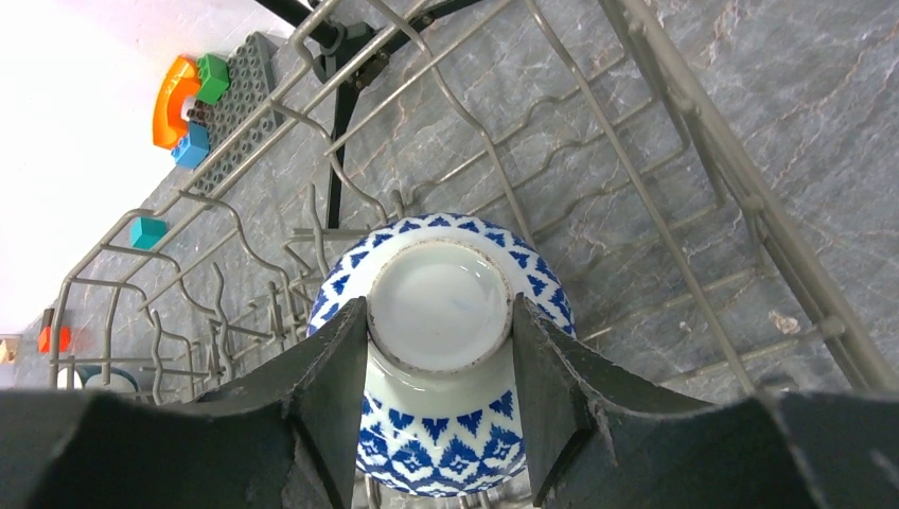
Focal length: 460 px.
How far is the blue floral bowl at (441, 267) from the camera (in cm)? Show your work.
Physical span ≈ 10.1 cm
Opposite edges: (382, 483), (482, 220)
Apparent span = √((482 - 382)² + (483 - 220)²) = 281 px
Depth = focal length × physical span / apparent span = 460 × 10.1 / 281 = 16.5 cm
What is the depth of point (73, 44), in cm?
39.9
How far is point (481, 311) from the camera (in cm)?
14.5
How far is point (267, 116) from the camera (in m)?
0.397
